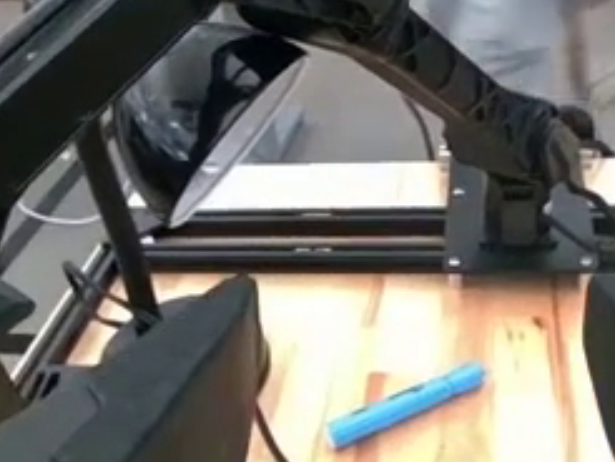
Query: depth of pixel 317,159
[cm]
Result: 257.6 centimetres
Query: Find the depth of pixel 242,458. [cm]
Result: 9.7 centimetres
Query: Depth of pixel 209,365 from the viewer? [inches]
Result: 3.2 inches
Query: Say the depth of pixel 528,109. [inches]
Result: 23.3 inches
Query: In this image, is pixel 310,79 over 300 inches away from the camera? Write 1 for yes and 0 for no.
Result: 0
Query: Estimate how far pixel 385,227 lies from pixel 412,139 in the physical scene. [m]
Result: 1.909 metres
